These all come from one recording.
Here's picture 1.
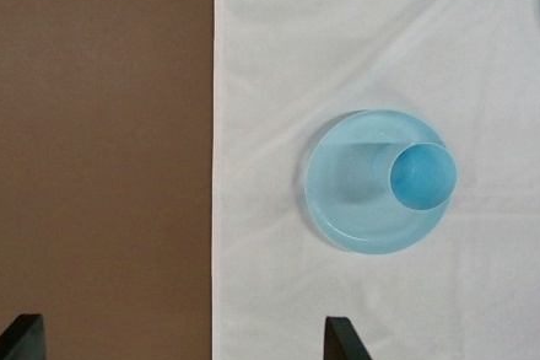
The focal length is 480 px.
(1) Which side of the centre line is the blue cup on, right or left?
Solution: right
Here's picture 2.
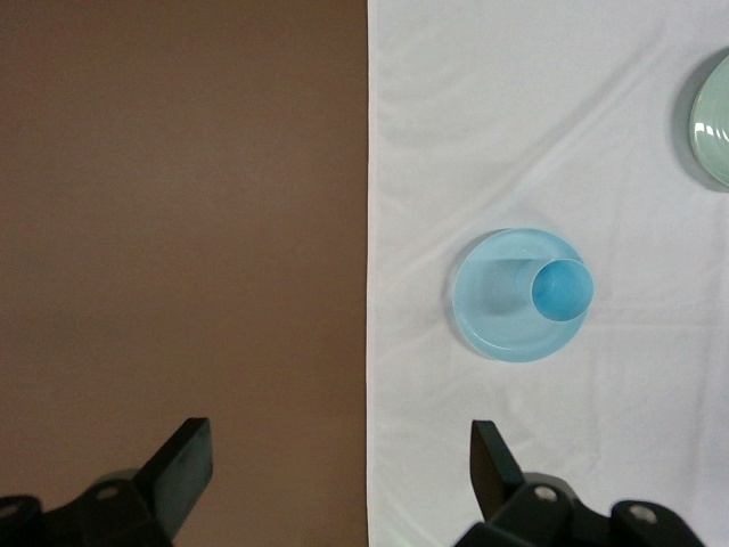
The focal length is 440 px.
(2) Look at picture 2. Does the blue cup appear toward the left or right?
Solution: right
